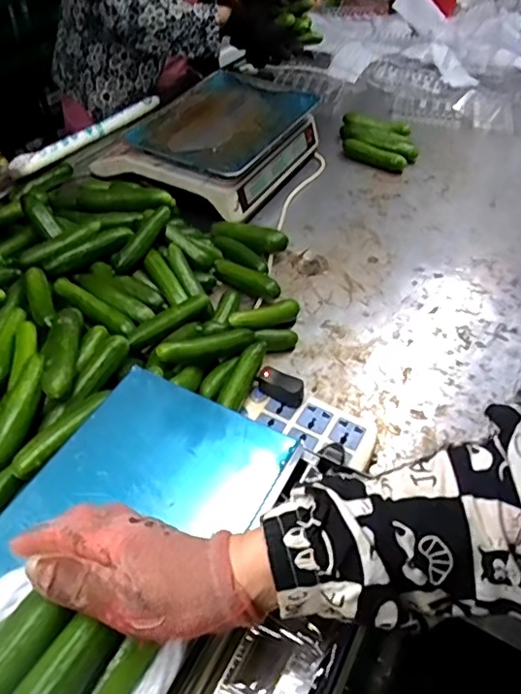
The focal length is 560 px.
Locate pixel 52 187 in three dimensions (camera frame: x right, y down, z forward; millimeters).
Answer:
(-369, -284, 991)

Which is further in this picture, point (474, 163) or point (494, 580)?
point (474, 163)

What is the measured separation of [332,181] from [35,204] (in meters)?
0.52

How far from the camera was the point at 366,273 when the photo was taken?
862 mm

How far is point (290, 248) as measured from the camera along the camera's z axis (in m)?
0.90

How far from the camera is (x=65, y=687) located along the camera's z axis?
11.72 inches

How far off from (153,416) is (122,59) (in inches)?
34.21

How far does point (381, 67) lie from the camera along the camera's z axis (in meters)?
1.25

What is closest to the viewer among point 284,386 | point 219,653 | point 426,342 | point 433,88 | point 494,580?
point 494,580

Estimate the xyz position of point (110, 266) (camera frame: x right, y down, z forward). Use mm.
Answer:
(-214, -116, 796)

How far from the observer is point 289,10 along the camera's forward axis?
107.4cm

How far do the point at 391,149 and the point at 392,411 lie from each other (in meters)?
0.59

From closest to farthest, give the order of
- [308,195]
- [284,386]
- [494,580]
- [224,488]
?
[494,580] → [224,488] → [284,386] → [308,195]

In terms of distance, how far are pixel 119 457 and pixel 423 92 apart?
1.10 metres

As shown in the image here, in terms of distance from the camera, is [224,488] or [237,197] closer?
[224,488]

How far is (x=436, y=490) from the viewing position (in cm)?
31.6

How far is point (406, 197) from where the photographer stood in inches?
39.37

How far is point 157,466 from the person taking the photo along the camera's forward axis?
0.46 metres

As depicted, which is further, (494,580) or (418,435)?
(418,435)

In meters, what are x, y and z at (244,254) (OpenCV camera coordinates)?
(-0.024, -0.146, 0.872)

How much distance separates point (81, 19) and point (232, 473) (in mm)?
997

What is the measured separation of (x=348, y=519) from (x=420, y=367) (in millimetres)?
458

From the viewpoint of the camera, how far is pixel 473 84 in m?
1.21
